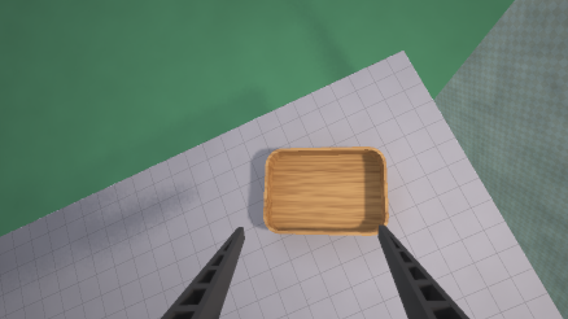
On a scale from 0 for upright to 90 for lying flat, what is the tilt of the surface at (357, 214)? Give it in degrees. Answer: Around 90 degrees.
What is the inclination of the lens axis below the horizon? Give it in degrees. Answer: Around 72 degrees.
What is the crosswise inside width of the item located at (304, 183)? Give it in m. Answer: Around 0.136m.
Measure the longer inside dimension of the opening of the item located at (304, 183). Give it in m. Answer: Around 0.195m.
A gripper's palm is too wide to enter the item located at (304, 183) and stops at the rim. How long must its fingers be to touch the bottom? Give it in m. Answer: Around 0.037m.
